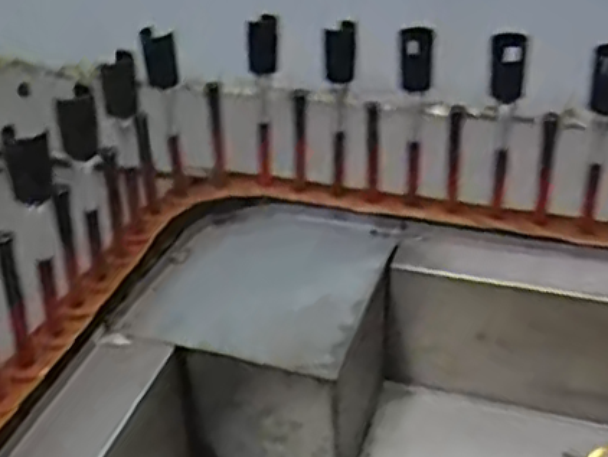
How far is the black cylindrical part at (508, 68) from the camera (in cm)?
96.8
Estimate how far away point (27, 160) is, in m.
0.76
